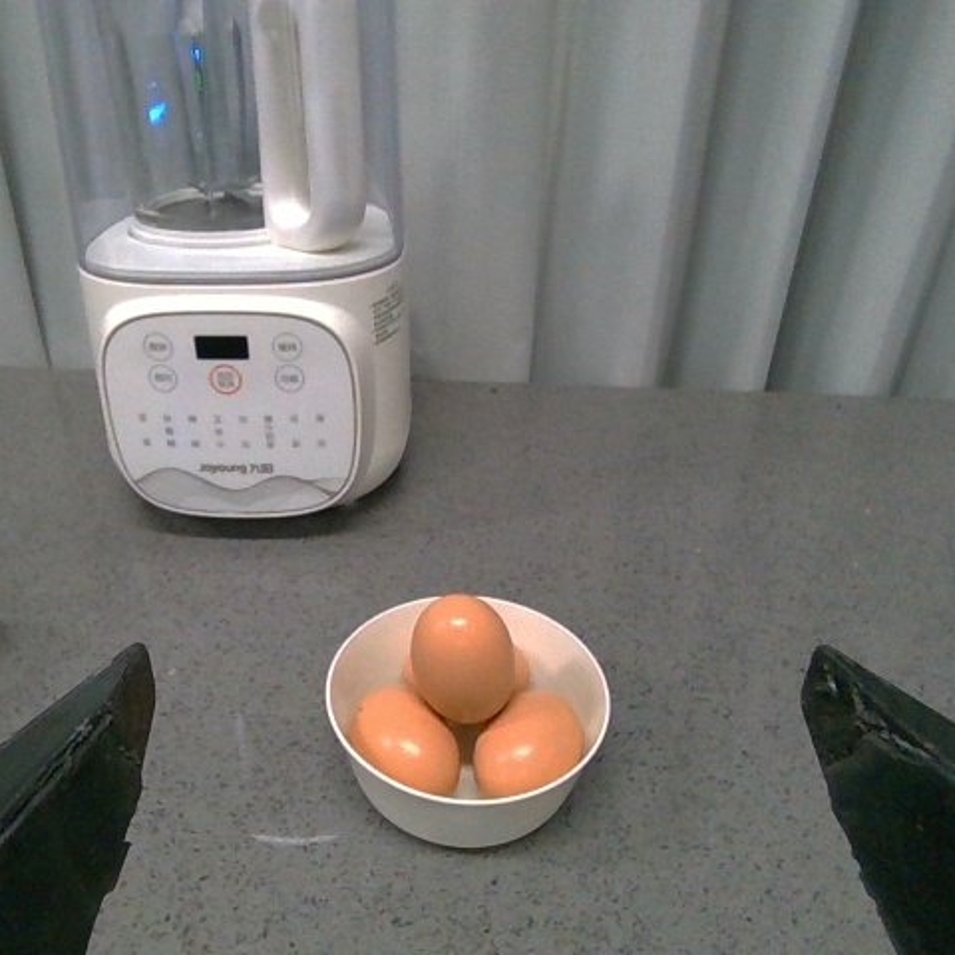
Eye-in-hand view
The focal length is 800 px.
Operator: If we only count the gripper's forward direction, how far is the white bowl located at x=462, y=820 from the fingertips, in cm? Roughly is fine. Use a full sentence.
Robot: Moving straight along its axis, the tool tip reaches the level of the white bowl located at x=462, y=820 after 12 centimetres.
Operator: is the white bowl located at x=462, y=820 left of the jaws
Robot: No.
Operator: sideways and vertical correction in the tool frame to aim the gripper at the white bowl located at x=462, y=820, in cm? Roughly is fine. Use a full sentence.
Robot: The in-plane displacement from the gripper axis to the white bowl located at x=462, y=820 amounts to 2 centimetres to the right and 19 centimetres down.
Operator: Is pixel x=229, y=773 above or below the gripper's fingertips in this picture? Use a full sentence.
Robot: In the picture, pixel x=229, y=773 is below the gripper's fingertips.
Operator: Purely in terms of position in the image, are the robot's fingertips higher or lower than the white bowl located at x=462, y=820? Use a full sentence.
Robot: In the image, the robot's fingertips appear higher than the white bowl located at x=462, y=820.
